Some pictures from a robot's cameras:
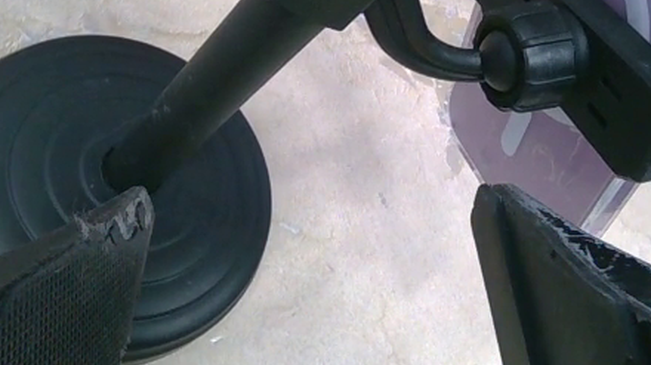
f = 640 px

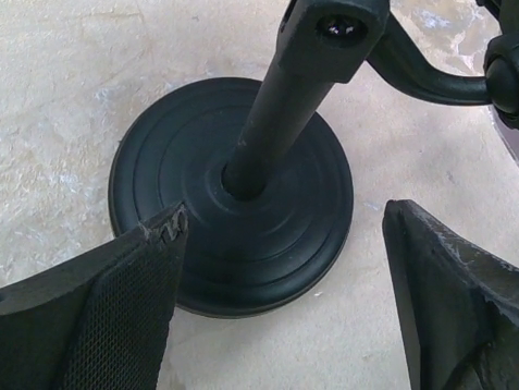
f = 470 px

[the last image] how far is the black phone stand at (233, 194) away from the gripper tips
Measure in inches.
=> around 2.4 inches
